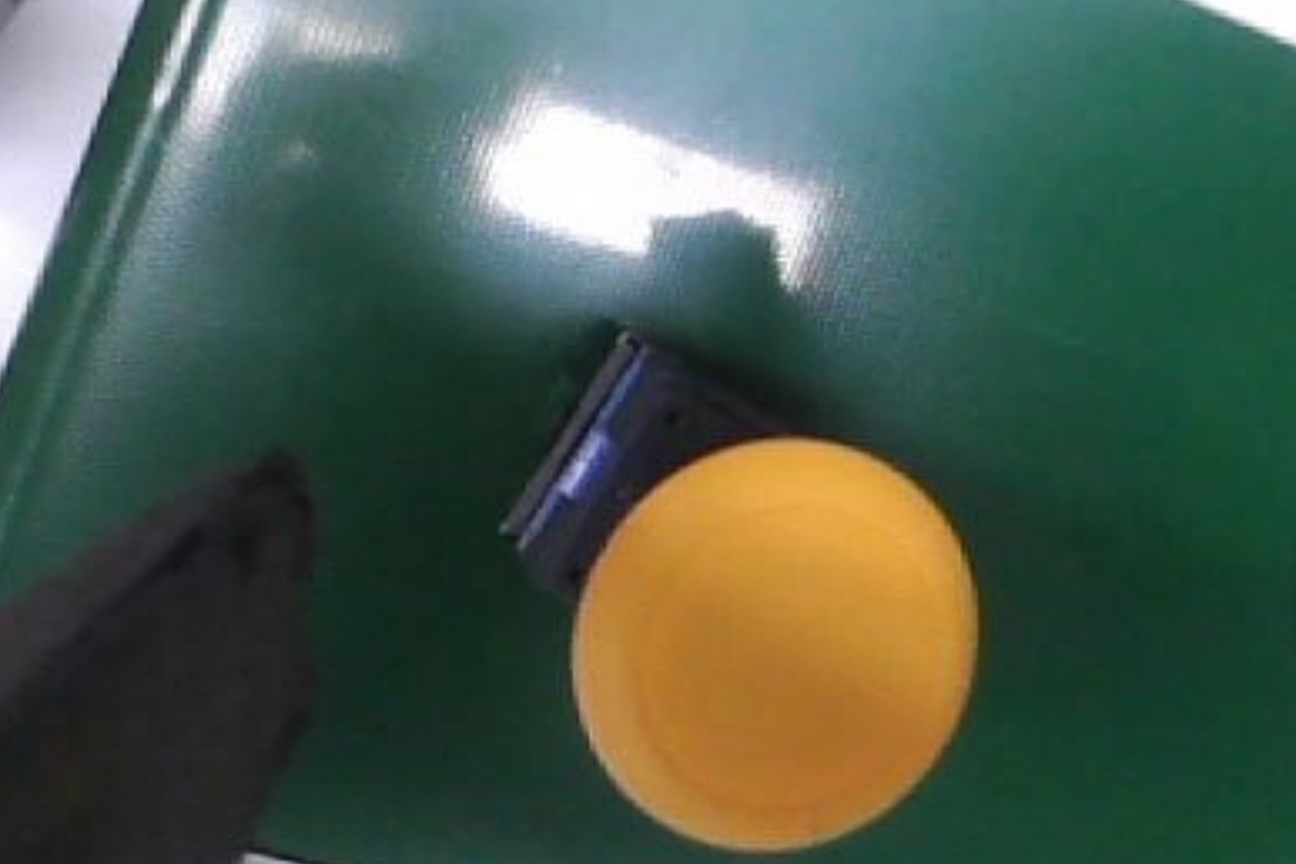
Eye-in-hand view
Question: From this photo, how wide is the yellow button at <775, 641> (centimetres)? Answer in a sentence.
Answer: The yellow button at <775, 641> has a width of 3.9 centimetres.

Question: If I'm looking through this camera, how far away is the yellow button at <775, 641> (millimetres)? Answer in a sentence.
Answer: In this image, the depth of the yellow button at <775, 641> is roughly 163 millimetres.

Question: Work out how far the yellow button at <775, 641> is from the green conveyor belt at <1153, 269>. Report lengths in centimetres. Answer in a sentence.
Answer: The distance of the yellow button at <775, 641> from the green conveyor belt at <1153, 269> is about 10.0 centimetres.

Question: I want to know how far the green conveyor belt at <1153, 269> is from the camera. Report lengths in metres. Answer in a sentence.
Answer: The camera sees the green conveyor belt at <1153, 269> at a depth of 0.240 metres.

